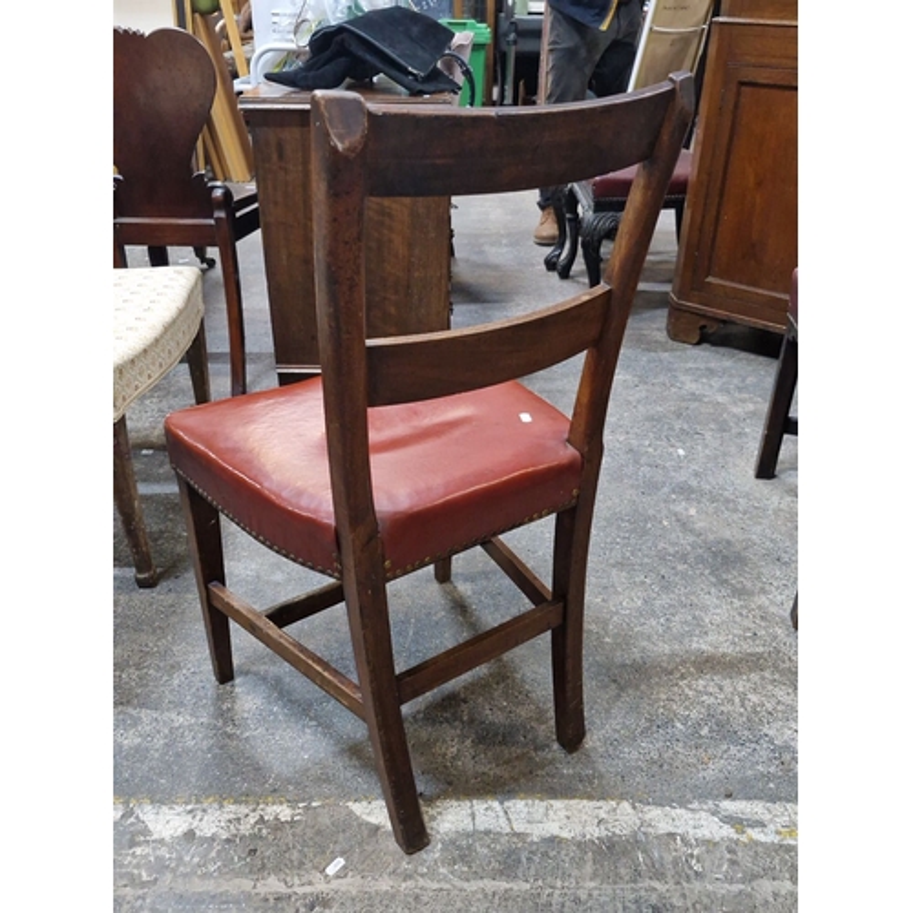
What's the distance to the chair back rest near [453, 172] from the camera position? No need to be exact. The chair back rest near [453, 172] sits about 1.26 metres away.
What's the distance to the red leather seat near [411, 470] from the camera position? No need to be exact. The red leather seat near [411, 470] sits about 1.54 metres away.
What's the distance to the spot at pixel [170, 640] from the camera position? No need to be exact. The spot at pixel [170, 640] sits about 2.03 metres away.
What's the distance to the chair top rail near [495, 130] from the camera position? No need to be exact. The chair top rail near [495, 130] sits about 1.26 metres away.
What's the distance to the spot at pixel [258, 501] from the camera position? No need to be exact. The spot at pixel [258, 501] sits about 1.55 metres away.
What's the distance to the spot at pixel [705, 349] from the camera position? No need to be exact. The spot at pixel [705, 349] sits about 3.25 metres away.
